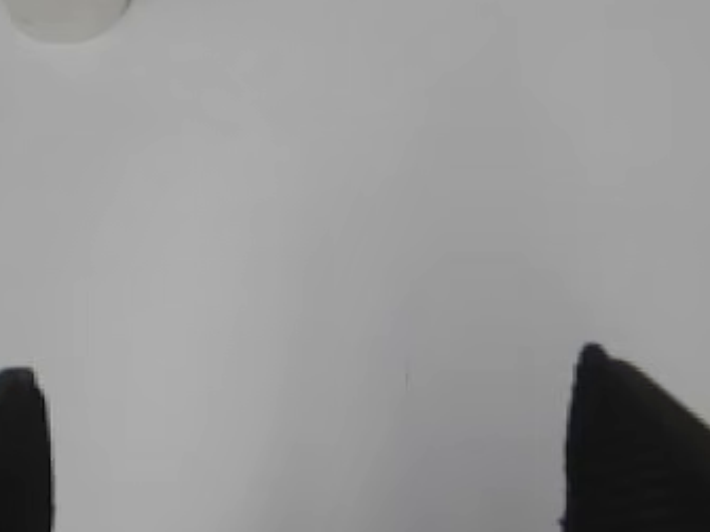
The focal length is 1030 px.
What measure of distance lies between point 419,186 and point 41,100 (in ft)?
0.532

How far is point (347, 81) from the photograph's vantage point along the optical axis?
44.1cm

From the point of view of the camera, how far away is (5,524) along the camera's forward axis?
4.04 inches

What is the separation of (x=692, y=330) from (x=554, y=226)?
2.47 inches

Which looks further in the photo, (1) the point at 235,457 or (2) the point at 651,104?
(2) the point at 651,104

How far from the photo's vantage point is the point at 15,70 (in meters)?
0.436

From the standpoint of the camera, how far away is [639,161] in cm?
42.6

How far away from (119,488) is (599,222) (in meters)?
0.205

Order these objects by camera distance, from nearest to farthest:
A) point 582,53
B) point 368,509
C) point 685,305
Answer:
point 368,509
point 685,305
point 582,53

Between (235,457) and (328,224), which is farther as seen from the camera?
(328,224)

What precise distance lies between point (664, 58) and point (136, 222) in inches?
9.43

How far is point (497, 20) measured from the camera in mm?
464

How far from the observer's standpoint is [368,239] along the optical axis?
0.398 metres

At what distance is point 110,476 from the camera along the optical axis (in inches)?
13.55

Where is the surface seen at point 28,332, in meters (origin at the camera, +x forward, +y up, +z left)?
(0.370, -0.024, 0.117)

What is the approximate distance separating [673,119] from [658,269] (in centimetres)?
7.7

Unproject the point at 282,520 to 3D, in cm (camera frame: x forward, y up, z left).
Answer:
(34.0, -8.2, 2.4)

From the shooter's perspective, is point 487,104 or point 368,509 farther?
point 487,104

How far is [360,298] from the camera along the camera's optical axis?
0.385m

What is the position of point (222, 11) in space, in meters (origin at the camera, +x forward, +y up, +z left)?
(0.460, 0.115, 0.059)

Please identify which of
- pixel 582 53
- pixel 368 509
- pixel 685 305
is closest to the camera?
pixel 368 509

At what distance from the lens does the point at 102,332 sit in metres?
0.372

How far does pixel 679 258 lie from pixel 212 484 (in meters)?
0.195
